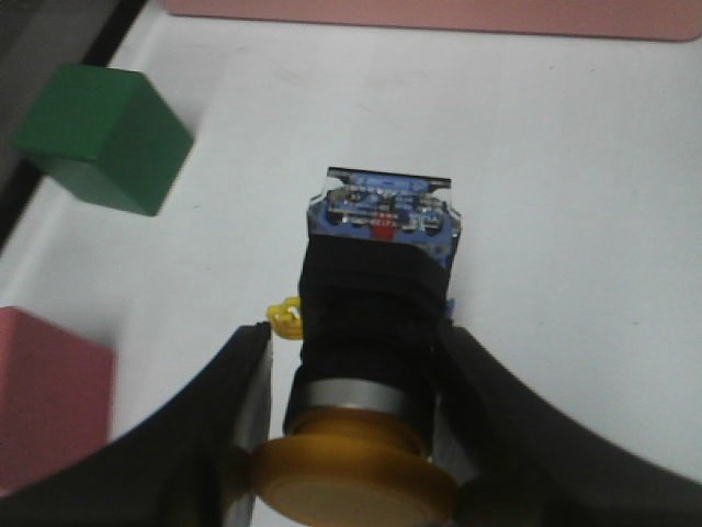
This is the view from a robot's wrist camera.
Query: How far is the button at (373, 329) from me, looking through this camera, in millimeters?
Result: about 107 mm
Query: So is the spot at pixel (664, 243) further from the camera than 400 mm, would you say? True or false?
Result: false
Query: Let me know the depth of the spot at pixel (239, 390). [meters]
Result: about 0.091 m
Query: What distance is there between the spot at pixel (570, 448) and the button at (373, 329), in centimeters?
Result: about 4.6 cm
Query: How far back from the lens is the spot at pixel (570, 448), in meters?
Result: about 0.069 m
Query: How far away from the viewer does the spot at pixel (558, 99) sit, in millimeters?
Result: about 255 mm
